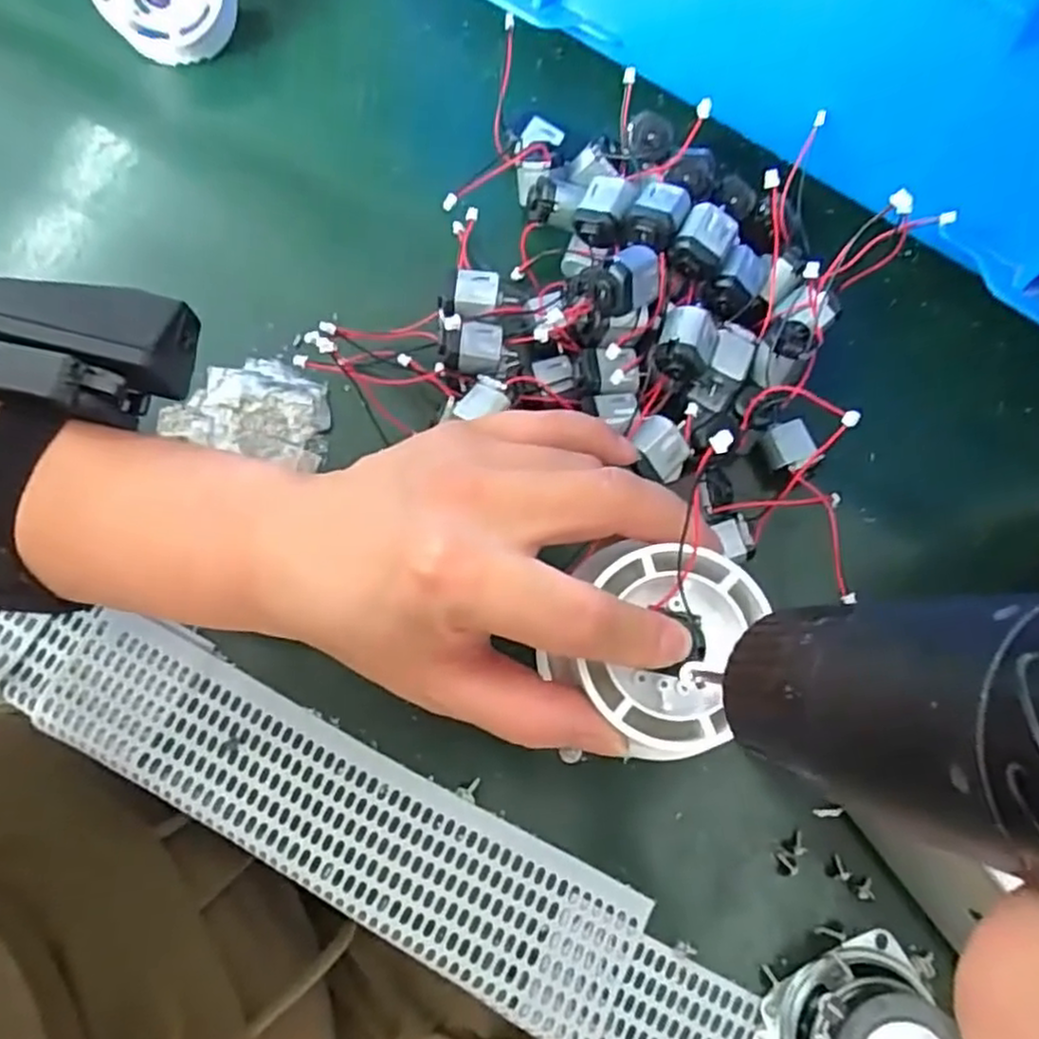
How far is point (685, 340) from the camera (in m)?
0.252
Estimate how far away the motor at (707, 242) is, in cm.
26.5
